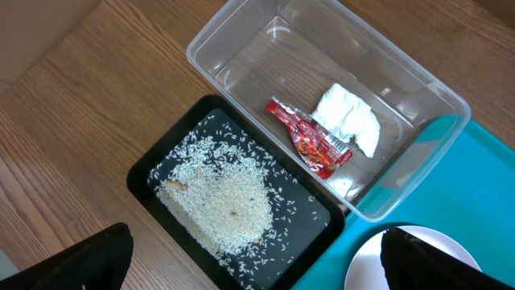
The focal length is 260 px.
| gripper-frame vertical shift to the black tray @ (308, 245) | down by 226 millimetres |
| lateral gap from the gripper to the red wrapper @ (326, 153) | right by 94 millimetres |
| the white napkin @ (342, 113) side-to-side offset from the fingertips | right by 119 millimetres |
| measured fingertip distance to the rice | 312 millimetres |
| the white napkin distance along gripper axis | 283 millimetres |
| lateral correction for the black tray | right |
